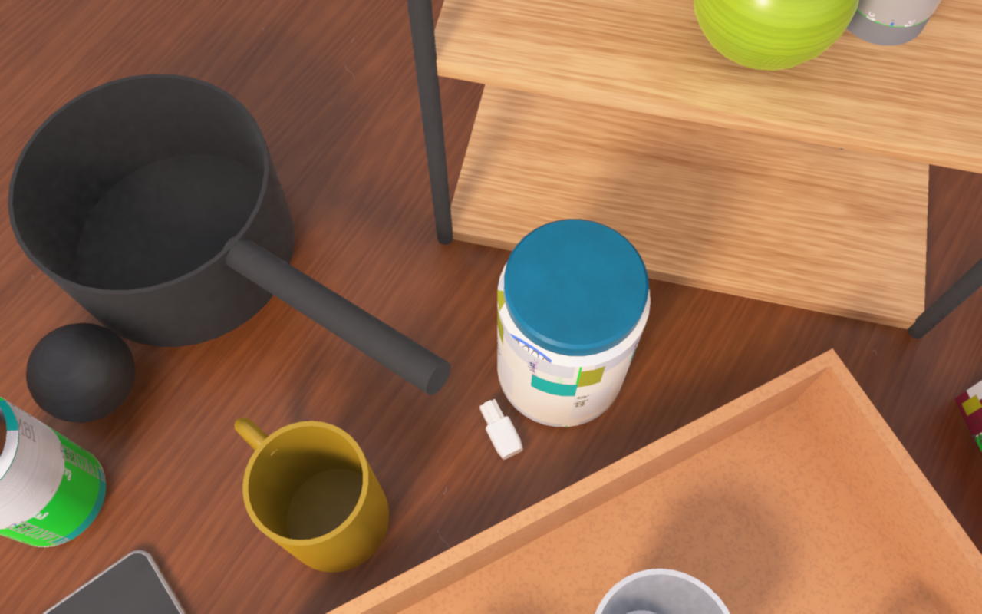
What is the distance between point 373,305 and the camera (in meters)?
0.656

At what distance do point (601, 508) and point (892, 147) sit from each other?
0.931 feet

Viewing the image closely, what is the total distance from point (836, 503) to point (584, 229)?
0.846ft

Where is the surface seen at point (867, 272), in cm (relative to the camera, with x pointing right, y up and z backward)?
(27.3, 2.5, -65.0)

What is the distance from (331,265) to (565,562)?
273mm

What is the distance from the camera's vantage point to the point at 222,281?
1.927 feet

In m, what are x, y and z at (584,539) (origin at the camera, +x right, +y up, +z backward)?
(0.061, -0.152, -0.583)

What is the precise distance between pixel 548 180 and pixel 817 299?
214 millimetres

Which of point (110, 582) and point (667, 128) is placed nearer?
point (110, 582)

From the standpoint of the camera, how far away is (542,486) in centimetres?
60.1

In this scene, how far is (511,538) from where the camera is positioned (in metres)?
0.529

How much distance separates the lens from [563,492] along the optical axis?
52.4 centimetres

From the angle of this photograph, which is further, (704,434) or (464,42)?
(704,434)

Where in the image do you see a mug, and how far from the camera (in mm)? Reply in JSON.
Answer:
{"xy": [314, 493], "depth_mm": 595}

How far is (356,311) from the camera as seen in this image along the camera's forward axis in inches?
20.90

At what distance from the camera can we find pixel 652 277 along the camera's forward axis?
2.170 feet

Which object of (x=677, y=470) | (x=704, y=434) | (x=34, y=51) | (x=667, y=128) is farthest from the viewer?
(x=34, y=51)

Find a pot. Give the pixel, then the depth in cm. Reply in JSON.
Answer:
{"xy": [168, 212], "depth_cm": 68.4}

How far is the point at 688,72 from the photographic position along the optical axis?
486 mm
